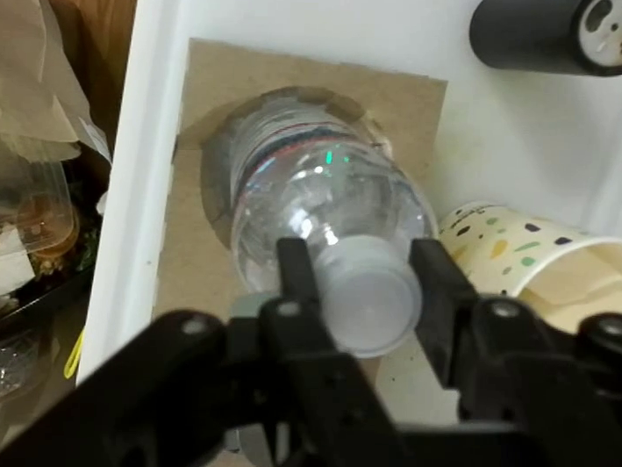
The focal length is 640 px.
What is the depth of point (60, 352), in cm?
59.8
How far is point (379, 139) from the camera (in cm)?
27.0
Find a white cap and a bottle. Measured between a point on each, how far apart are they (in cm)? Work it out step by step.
White cap: pixel (368, 284), depth ≈ 15.2 cm
Bottle: pixel (322, 192), depth ≈ 18.6 cm
Offset across the image ≈ 2.4 cm
Depth offset = 18.6 - 15.2 = 3.4 cm
Straight-line distance = √(offset across the image² + depth offset²) = √(2.4² + 3.4²) = 4.2 cm
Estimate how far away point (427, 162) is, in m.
0.274
